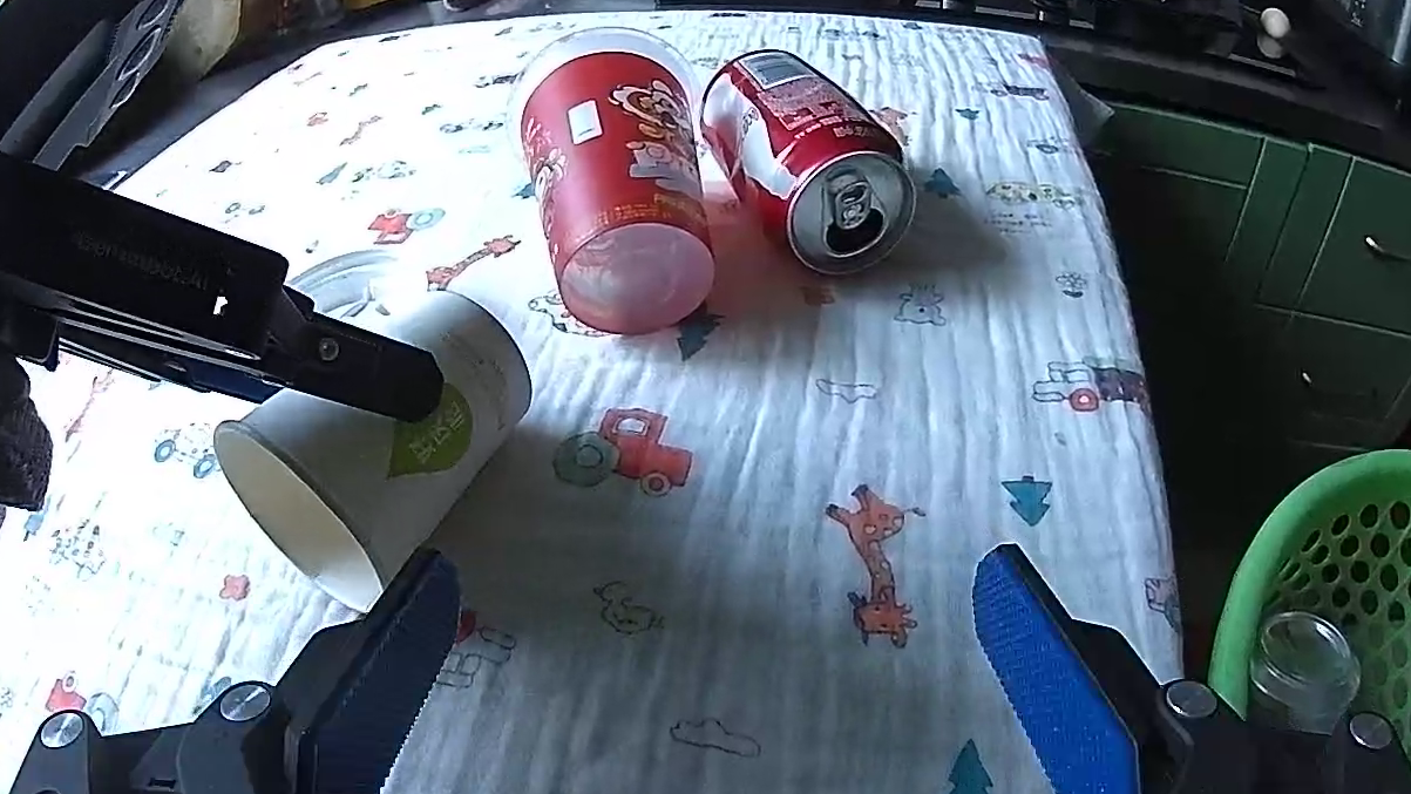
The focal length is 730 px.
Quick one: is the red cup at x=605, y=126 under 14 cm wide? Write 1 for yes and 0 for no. 1
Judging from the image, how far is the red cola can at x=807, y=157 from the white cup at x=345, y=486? My estimate is 19.0 cm.
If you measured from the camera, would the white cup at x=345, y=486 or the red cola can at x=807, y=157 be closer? the white cup
